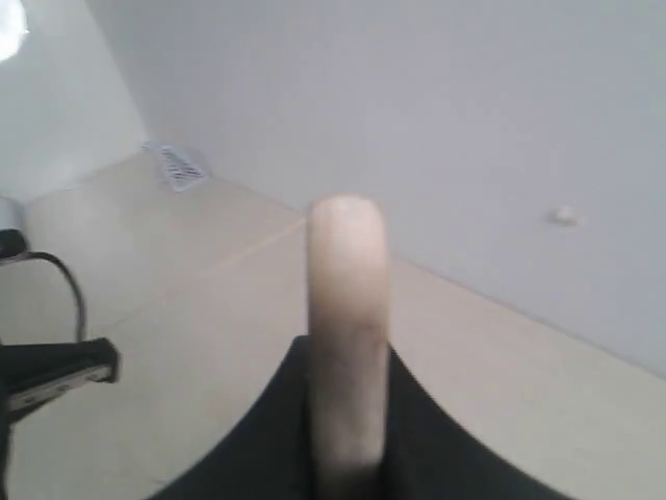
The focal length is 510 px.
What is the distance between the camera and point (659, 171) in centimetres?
33.1

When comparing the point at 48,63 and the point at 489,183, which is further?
the point at 48,63

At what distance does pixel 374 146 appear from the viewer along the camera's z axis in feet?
2.010

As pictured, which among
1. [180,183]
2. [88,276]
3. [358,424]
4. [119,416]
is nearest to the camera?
[358,424]

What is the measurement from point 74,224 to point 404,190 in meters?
1.128

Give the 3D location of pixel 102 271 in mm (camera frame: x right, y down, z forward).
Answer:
(-452, 81, 1018)

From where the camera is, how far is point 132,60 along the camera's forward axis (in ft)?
5.190

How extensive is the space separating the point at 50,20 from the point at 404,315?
5.731 feet

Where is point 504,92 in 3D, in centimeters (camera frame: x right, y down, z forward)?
(13.6, -10.9, 40.7)

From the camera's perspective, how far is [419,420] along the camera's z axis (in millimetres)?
81

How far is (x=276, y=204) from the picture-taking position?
40.64 inches

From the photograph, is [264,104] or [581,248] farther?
[264,104]

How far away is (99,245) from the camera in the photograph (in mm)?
1175

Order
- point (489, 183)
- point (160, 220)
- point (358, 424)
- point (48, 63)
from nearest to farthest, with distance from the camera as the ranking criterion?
point (358, 424) < point (489, 183) < point (160, 220) < point (48, 63)

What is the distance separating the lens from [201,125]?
1.249 m

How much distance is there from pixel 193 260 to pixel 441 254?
19.65 inches

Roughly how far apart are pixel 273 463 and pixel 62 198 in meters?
1.924

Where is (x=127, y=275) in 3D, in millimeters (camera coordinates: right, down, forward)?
(-378, 84, 955)

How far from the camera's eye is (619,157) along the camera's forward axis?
13.77 inches

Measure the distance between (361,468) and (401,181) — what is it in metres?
0.534

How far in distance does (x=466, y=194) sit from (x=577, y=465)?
247 mm

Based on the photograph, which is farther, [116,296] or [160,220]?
[160,220]

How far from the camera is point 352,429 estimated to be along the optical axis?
7.3 cm
